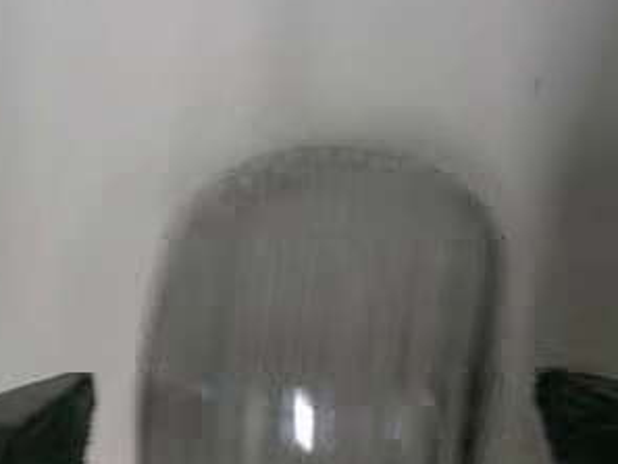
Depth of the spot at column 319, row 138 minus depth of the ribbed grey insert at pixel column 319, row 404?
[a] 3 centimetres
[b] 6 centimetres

a

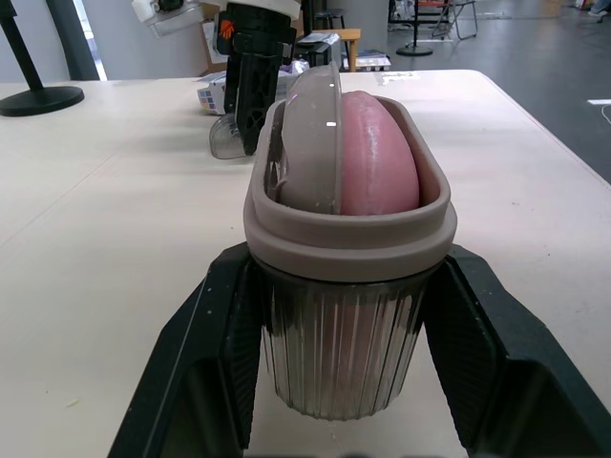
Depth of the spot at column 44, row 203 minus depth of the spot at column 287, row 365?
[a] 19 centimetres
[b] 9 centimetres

a

